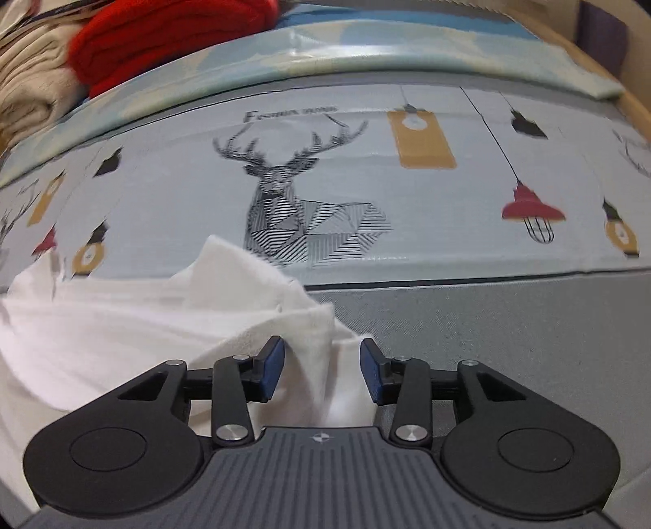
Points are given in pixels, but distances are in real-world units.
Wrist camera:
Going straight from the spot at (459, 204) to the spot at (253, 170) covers 220 millimetres.
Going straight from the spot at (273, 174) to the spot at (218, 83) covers 280 millimetres.
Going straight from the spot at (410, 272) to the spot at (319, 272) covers 75 millimetres.
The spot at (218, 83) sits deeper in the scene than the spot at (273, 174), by 116 millimetres.
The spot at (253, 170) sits 318 millimetres from the camera.
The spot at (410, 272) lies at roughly 240 millimetres from the camera.
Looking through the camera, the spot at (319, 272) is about 249 millimetres away.
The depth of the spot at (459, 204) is 268 millimetres.
